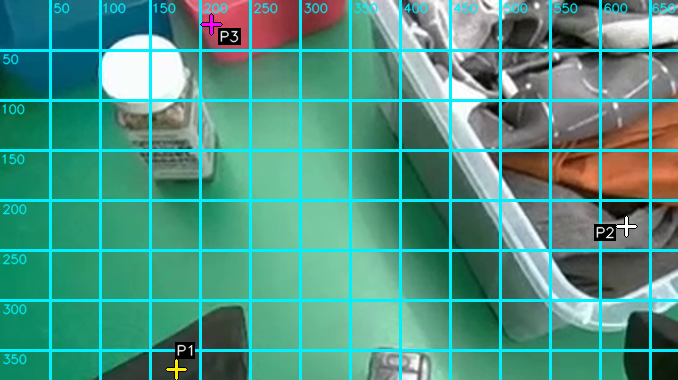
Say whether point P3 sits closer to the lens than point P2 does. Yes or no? no
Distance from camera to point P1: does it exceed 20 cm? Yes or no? no
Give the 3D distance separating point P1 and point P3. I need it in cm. 39.8
